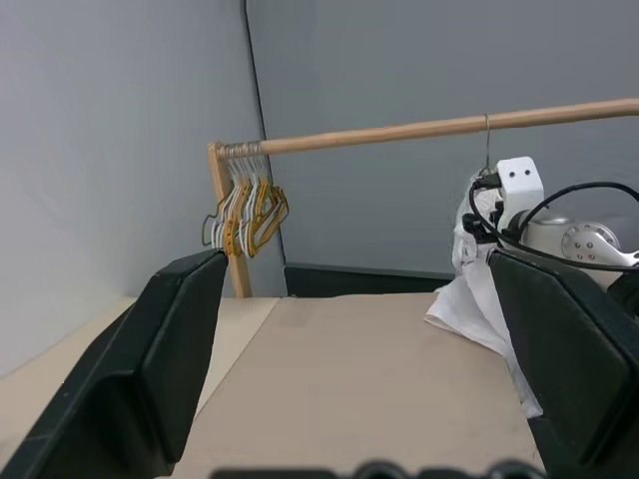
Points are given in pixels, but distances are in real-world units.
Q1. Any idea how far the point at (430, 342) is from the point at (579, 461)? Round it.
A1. approximately 21 inches

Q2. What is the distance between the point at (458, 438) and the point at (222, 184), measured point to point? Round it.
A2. approximately 23 inches

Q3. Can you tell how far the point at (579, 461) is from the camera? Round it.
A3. approximately 3 inches

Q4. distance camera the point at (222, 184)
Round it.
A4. approximately 30 inches

